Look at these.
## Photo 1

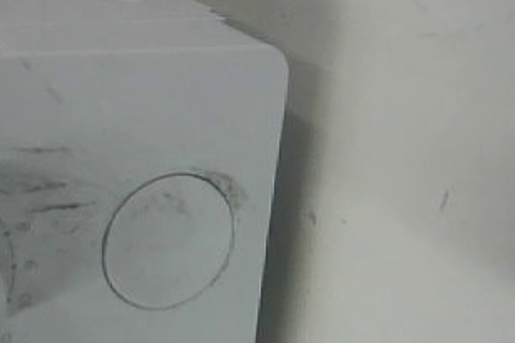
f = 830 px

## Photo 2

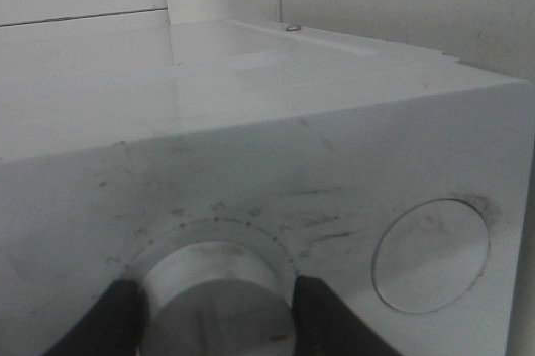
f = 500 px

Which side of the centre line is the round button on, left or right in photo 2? right
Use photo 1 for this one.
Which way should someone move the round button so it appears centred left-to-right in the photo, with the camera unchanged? right
